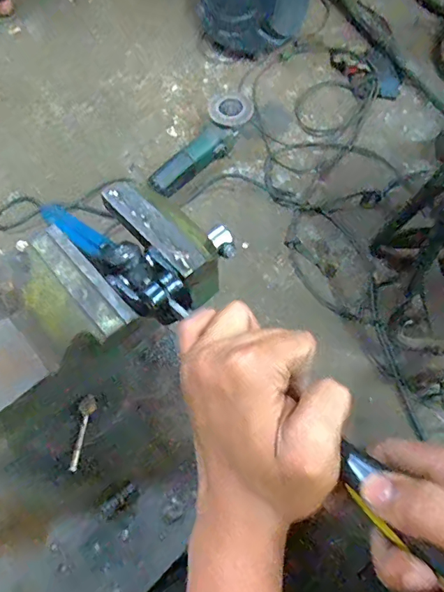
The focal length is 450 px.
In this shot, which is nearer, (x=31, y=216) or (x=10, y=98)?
(x=31, y=216)

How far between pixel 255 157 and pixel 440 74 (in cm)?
51.2

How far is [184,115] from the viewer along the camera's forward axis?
106.9cm

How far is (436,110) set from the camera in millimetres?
1047

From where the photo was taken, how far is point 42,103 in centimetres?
107.9

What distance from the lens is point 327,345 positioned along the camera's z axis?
843 millimetres

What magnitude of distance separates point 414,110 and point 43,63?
942 mm

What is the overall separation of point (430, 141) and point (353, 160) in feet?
0.617

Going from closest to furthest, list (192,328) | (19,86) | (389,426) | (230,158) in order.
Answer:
(192,328), (389,426), (230,158), (19,86)

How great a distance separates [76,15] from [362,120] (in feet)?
2.658

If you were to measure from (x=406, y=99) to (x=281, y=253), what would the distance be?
51.7cm

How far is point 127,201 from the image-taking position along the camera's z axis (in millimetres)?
348

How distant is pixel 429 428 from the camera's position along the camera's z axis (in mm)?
765

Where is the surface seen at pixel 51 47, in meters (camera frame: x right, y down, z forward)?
(-0.450, -0.656, 1.180)

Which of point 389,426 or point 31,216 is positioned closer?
point 389,426

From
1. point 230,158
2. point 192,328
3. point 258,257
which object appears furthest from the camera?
point 230,158

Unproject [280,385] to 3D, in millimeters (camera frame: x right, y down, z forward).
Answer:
(29, 44, 221)

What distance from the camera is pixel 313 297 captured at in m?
0.878

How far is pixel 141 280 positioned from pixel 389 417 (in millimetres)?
631

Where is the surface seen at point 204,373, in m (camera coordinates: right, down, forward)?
(-0.009, 0.041, 0.235)

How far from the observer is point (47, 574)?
365 millimetres

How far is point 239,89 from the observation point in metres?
1.098

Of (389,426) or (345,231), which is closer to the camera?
(389,426)
